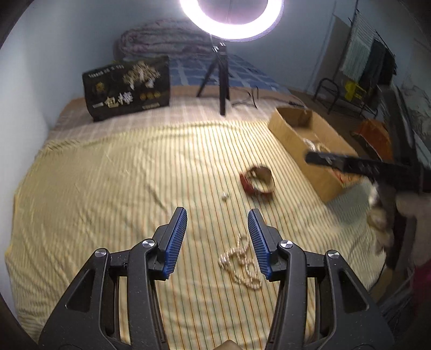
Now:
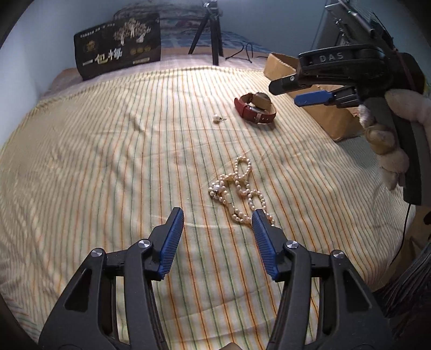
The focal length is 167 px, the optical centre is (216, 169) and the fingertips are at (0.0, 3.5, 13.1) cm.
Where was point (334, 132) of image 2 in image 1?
[324, 194]
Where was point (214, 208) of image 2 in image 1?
[222, 273]
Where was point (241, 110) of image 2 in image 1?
[245, 185]
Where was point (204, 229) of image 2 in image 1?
[215, 288]
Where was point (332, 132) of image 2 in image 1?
[322, 193]
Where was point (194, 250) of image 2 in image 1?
[209, 300]
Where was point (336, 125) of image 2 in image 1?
[327, 189]
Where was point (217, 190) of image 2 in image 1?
[224, 262]
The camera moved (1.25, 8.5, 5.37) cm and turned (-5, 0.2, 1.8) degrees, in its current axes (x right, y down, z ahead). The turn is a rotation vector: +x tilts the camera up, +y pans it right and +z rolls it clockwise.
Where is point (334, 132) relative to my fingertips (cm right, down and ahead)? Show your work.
In image 1: (324, 194)
Lens distortion: too large to triangulate
Depth ≈ 22.5 cm
Right of the camera ≈ 20.1 cm
Down from the camera ≈ -6.4 cm
From the fingertips = (right, down, depth) - fingertips = (20.1, -6.4, 22.5) - (0.0, 3.5, 13.1) = (20.1, -9.9, 9.4) cm
Between the fingers? no
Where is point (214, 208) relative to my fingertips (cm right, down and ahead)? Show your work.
In image 1: (222, 273)
Lens distortion: too large to triangulate
Depth ≈ 14.4 cm
Right of the camera = (x - centre x) * depth / focal length = (214 - 216) * 14.4 / 167 = -0.2 cm
Down from the camera = (y - centre y) * depth / focal length = (208 - 169) * 14.4 / 167 = 3.4 cm
From the fingertips = (right, down, depth) - fingertips = (-0.2, 3.4, 14.4) - (0.0, 3.5, 13.1) = (-0.2, -0.1, 1.3) cm
Between the fingers? maybe
